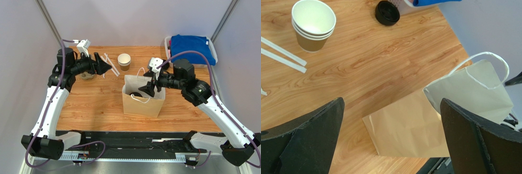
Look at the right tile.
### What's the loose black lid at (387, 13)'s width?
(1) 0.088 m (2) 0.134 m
(1) 0.088 m

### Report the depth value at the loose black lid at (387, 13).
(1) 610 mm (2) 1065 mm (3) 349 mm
(1) 610 mm

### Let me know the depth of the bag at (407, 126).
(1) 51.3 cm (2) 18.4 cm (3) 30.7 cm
(3) 30.7 cm

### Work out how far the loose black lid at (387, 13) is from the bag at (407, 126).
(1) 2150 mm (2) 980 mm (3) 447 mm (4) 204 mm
(3) 447 mm

